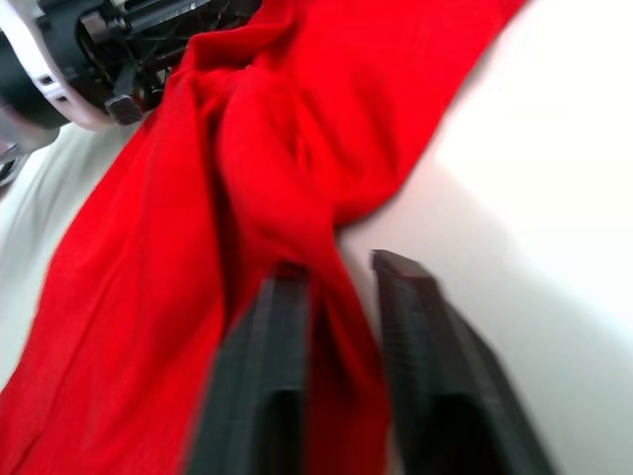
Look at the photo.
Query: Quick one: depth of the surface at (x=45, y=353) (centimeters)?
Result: 14.9cm
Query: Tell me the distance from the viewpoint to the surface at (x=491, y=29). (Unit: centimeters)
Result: 12.1cm
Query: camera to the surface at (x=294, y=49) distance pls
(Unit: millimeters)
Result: 156mm
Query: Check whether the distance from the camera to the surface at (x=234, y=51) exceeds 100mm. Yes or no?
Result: yes
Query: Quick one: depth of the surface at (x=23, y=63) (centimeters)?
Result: 16.5cm
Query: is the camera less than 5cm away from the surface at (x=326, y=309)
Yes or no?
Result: no
